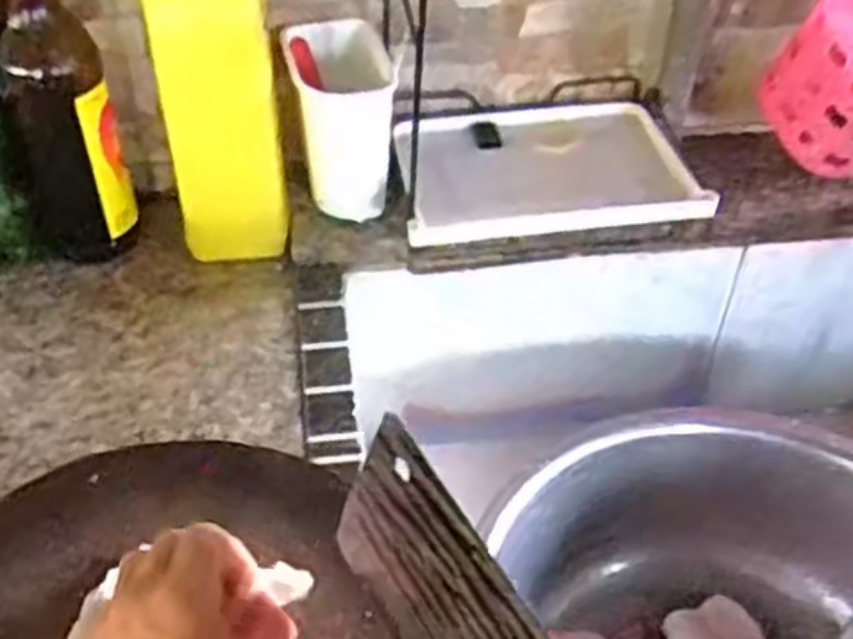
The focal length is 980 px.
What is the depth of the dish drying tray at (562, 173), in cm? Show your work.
Endpoints: (407, 227), (719, 194)
True size ~ 21.1 cm
Size in pixels = sqrt((719 - 407)**2 + (227 - 194)**2) = 314 px
Depth = focal length * true size / size in pixels = 980 * 21.1 / 314 = 65.9 cm
